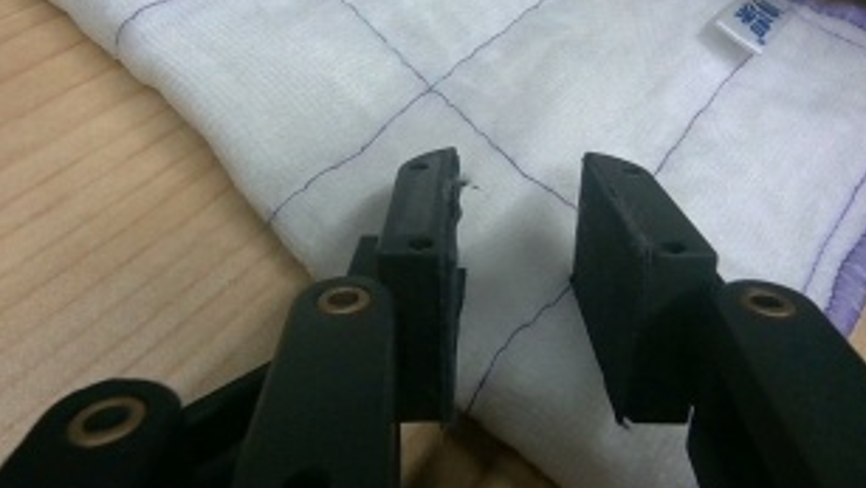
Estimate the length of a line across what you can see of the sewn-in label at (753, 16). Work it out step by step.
Actual span: about 1.3 cm
Edge pixels: (734, 2), (774, 33)
Span in the image = sqrt((774 - 734)^2 + (33 - 2)^2) = 51 px
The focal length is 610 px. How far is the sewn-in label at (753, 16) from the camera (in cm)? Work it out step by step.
Depth = focal length * actual span / span in the image = 610 * 1.3 / 51 = 15.5 cm
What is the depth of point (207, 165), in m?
0.113
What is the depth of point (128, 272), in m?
0.100
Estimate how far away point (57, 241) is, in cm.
10.1
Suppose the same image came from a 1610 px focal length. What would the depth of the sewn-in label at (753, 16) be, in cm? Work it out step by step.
Depth = focal length * actual span / span in the image = 1610 * 1.3 / 51 = 41.0 cm
